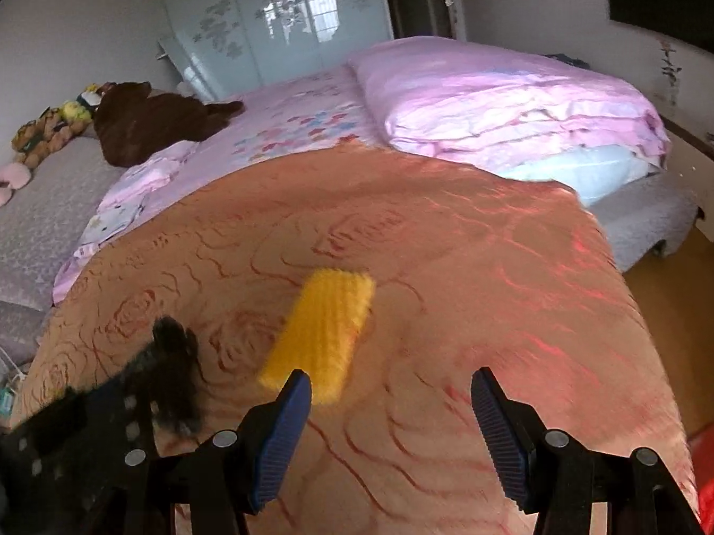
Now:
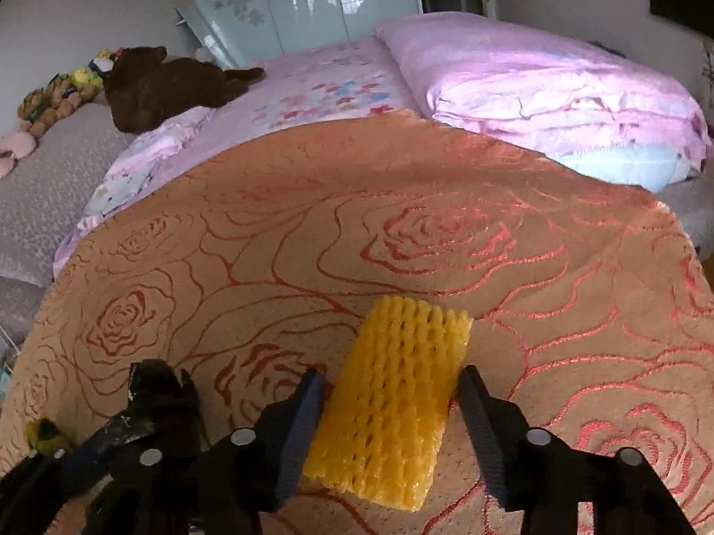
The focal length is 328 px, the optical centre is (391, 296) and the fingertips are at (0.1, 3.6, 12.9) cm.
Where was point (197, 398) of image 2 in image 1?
[197, 348]
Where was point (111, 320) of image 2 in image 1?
[126, 312]
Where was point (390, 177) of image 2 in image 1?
[341, 195]
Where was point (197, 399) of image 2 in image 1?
[197, 349]
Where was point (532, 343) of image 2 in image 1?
[426, 294]
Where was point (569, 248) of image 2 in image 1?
[466, 230]
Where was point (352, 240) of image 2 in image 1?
[307, 240]
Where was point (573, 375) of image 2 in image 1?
[457, 313]
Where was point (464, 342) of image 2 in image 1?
[368, 291]
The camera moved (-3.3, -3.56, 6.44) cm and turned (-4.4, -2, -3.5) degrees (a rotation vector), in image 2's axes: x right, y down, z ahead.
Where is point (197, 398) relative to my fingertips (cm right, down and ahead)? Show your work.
Match in image 1: (197, 348)
Lens distortion: too large to triangulate
Estimated depth ≈ 13.4 cm
Right of the camera ≈ -9.5 cm
Down from the camera ≈ 5.0 cm
Offset = (right, down, depth) - fingertips = (-9.5, 5.0, 13.4) - (0.1, 3.6, 12.9) = (-9.6, 1.4, 0.5) cm
Is that point where the fingertips would close? no
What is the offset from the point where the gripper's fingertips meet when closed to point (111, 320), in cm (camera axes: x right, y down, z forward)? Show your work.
Match in image 1: (126, 312)
Lens distortion: too large to triangulate
Estimated depth ≈ 17.4 cm
Right of the camera ≈ -20.6 cm
Down from the camera ≈ 1.8 cm
Offset = (right, down, depth) - fingertips = (-20.6, 1.8, 17.4) - (0.1, 3.6, 12.9) = (-20.7, -1.8, 4.5) cm
Is that point where the fingertips would close? no
